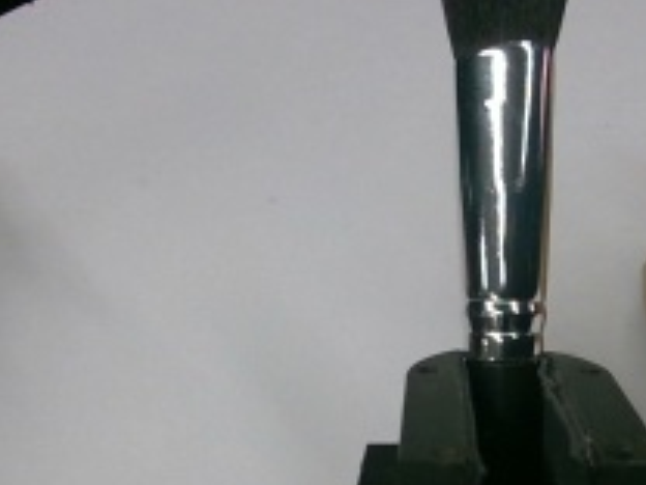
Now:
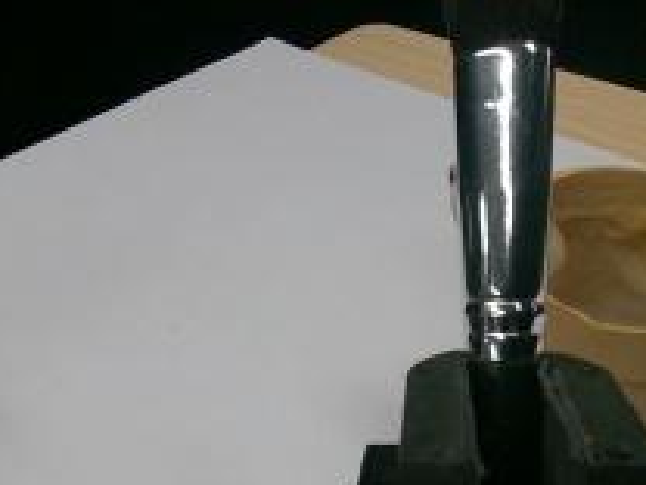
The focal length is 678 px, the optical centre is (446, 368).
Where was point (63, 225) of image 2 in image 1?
[140, 70]
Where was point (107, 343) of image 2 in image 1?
[197, 215]
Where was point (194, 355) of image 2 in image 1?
[295, 236]
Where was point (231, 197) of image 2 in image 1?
[328, 43]
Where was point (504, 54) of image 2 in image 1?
moved
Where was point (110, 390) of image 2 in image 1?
[204, 271]
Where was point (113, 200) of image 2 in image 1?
[193, 41]
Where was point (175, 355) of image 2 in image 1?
[274, 235]
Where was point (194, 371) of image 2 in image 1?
[296, 255]
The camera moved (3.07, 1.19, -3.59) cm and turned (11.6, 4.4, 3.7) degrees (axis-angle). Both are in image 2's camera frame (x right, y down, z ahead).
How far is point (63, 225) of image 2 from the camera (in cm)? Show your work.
Same point in image 1: (140, 70)
Lens distortion: small
Without the rotation = (140, 70) rotated by (-11.6, -4.4, -3.7) degrees = (83, 235)
Disparity in x = 83 - 63 = 20 px
Pixels from centre = 83 - 446 = -363 px
Depth = (focal length * move right - pixels from centre * move ahead) / disparity = (678 * 3.07 - (-363) * (-3.59)) / 20 = (2081.46 - 1303.17) / 20 = 778.29 / 20 = 38.9 cm
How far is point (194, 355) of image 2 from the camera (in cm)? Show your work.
Same point in image 1: (295, 236)
Lens distortion: small
Without the rotation = (295, 236) rotated by (-11.6, -4.4, -3.7) degrees = (238, 385)
Disparity in x = 238 - 194 = 44 px
Pixels from centre = 238 - 446 = -208 px
Depth = (focal length * move right - pixels from centre * move ahead) / disparity = (678 * 3.07 - (-208) * (-3.59)) / 44 = (2081.46 - 746.72) / 44 = 1334.74 / 44 = 30.3 cm
